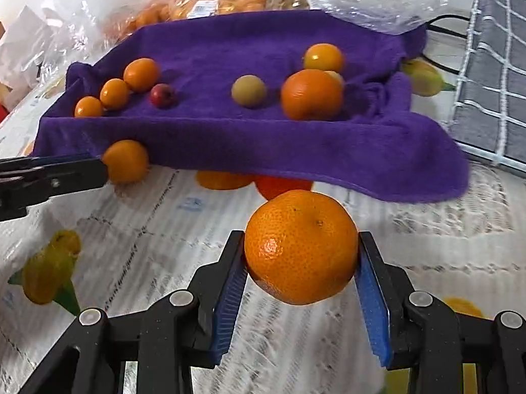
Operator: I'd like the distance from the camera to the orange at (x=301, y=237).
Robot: 9.9 cm.
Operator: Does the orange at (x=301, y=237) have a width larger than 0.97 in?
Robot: Yes.
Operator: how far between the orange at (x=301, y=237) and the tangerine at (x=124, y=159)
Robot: 15.6 cm.
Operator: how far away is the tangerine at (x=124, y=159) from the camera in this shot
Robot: 19.2 cm.
